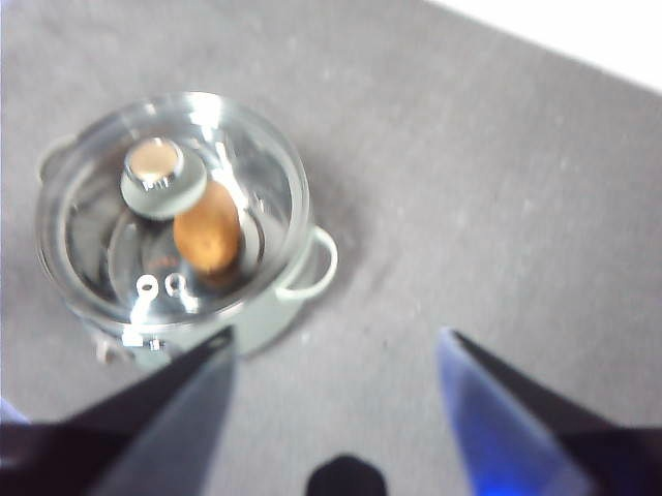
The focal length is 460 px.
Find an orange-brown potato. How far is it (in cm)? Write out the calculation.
Pixel: (205, 231)
Edge pixels: (185, 259), (235, 207)
Apparent size = sqrt((235 - 185)**2 + (259 - 207)**2) = 72 px
Physical size ~ 7.0 cm
Depth = focal length * physical size / apparent size = 460 * 7.0 / 72 = 44.7 cm
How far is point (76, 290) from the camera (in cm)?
39.6
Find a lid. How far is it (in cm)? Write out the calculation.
Pixel: (173, 212)
Edge pixels: (39, 247), (304, 175)
Apparent size = sqrt((304 - 39)**2 + (247 - 175)**2) = 275 px
Physical size ~ 23.7 cm
Depth = focal length * physical size / apparent size = 460 * 23.7 / 275 = 39.6 cm
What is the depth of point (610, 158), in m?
0.614
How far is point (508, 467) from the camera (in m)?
0.091
